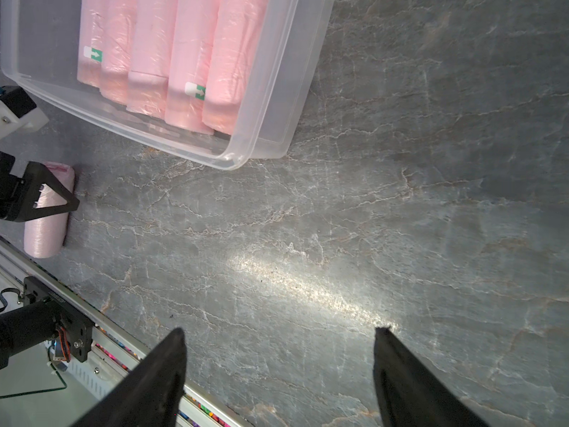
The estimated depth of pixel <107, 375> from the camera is 36.3 centimeters.
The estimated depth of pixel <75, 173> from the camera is 34.7 centimeters.
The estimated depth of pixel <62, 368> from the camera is 41.3 centimeters.
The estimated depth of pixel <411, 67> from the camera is 17.7 centimeters.
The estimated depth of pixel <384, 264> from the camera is 19.7 centimeters.
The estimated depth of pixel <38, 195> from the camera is 27.0 centimeters.
